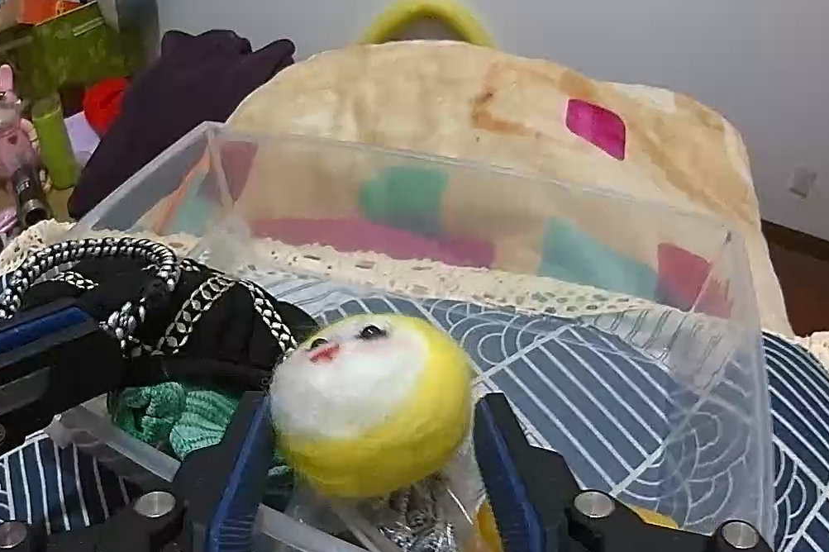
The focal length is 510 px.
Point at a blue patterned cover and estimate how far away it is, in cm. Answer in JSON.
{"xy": [69, 494], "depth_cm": 18.0}
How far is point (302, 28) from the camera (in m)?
1.41
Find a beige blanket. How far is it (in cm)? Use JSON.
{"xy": [450, 99], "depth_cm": 59.7}
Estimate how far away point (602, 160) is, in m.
0.54
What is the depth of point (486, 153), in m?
0.53
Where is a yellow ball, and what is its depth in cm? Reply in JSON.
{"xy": [373, 401], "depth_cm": 10.3}
